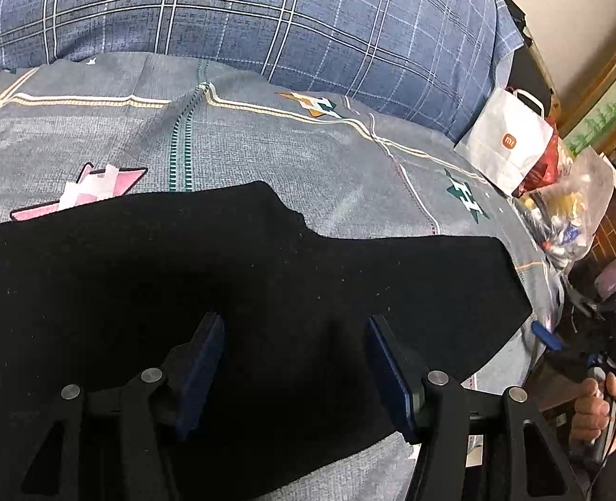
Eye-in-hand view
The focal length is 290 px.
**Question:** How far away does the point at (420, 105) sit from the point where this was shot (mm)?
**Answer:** ~495 mm

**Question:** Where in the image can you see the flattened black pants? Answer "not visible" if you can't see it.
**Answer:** (155, 302)

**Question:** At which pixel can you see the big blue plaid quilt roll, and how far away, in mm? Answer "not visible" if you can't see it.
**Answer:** (250, 8), 268 mm

